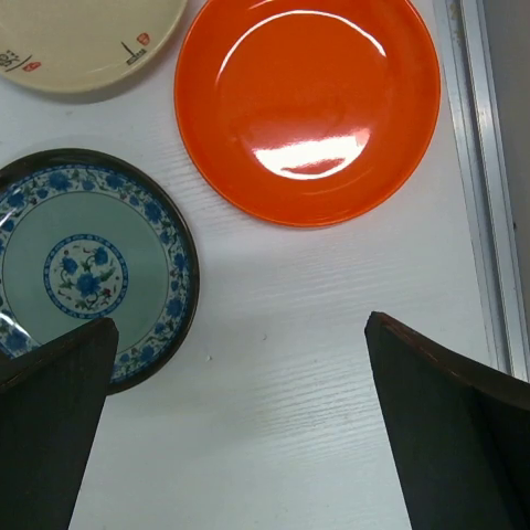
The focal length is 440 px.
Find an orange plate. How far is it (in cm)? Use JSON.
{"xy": [308, 105], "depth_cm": 26.1}
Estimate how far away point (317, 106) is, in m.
0.26
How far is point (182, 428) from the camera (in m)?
0.28
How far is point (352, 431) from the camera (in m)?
0.28
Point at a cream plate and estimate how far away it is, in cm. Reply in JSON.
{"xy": [67, 38], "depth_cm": 25.7}
